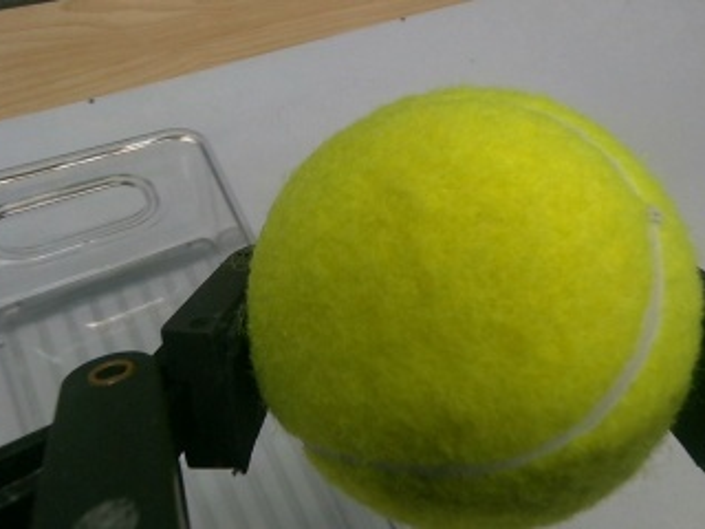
Q1. Depth order question: does the tray seen at (x=73, y=254) come after the ball seen at (x=472, y=298) going away from the camera?
A1. yes

Q2. how far is it the tray seen at (x=73, y=254) to the ball seen at (x=472, y=298)
A2. approx. 8.5 inches

Q3. Identify whichever of the surface at (x=664, y=448) and the surface at (x=5, y=468) lies farther from the camera.
A3. the surface at (x=664, y=448)

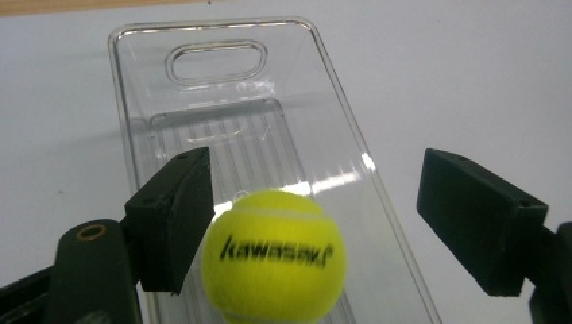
Q4. Depth order question: does the surface at (x=352, y=303) come after the surface at (x=104, y=228) going away from the camera?
A4. yes

Q5. how far is it the surface at (x=159, y=130) to the surface at (x=43, y=147)
A5. approx. 2.7 inches

Q6. Identify whichever of the surface at (x=571, y=185) and the surface at (x=355, y=292) lies farther from the camera.
A6. the surface at (x=571, y=185)

